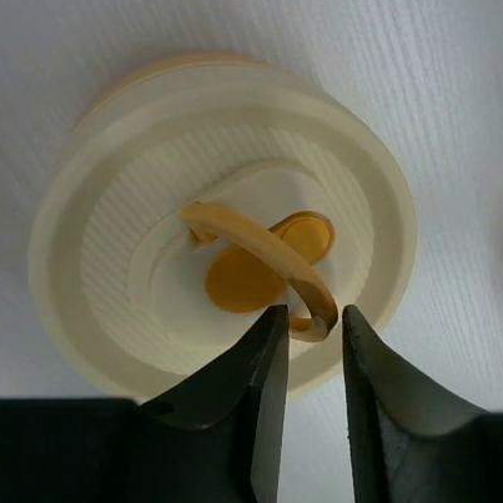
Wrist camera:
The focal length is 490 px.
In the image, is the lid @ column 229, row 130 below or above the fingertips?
above

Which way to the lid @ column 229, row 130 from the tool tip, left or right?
left

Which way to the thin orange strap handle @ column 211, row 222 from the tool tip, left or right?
left

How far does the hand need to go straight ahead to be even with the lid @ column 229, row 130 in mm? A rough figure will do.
25

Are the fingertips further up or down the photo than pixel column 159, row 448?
up

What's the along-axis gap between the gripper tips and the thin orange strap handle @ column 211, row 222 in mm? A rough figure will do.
9

